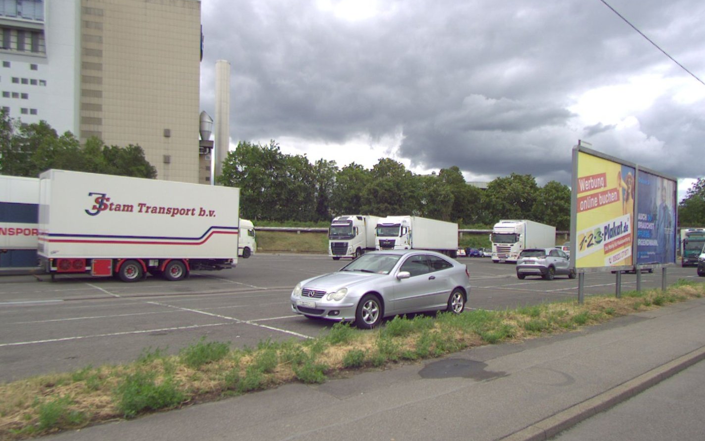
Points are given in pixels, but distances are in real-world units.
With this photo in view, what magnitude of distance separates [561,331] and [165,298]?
1073 centimetres

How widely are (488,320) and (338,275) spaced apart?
9.26 feet

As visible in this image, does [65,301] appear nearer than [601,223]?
No

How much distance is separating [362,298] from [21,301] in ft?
34.3

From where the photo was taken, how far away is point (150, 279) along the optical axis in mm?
20107

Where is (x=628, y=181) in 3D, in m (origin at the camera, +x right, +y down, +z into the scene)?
(7.20, -0.96, 13.33)

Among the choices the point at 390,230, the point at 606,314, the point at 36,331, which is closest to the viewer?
the point at 36,331

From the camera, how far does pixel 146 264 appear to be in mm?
21257

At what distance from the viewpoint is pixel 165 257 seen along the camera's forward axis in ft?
64.6

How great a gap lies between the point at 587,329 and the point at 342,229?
36096 millimetres

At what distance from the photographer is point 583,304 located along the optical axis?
11.0m

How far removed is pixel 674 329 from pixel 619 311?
6.59 ft

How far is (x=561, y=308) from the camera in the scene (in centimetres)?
1011

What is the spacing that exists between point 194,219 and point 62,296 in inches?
267

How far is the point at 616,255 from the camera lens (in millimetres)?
12747

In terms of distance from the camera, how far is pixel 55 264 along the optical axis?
17.3 m

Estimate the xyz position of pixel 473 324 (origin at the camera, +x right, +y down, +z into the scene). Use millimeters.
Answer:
(1972, 1639, 8134)

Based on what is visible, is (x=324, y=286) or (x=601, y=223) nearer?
(x=324, y=286)

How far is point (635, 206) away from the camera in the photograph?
1359 cm

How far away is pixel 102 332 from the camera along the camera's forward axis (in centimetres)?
778

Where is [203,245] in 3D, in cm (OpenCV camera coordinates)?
(-642, 102, 2075)

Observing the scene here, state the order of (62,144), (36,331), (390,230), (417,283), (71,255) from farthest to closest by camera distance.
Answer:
(62,144), (390,230), (71,255), (417,283), (36,331)

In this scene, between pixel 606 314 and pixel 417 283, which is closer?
pixel 417 283
